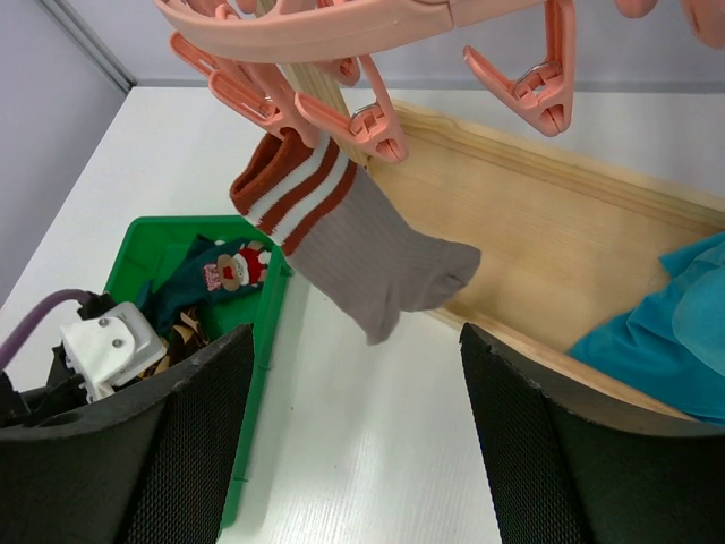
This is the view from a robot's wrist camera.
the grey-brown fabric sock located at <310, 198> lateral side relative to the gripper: left
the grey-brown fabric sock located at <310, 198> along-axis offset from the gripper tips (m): 0.109
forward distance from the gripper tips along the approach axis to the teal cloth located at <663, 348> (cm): 13.7
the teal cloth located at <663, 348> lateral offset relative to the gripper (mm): 296 to the right
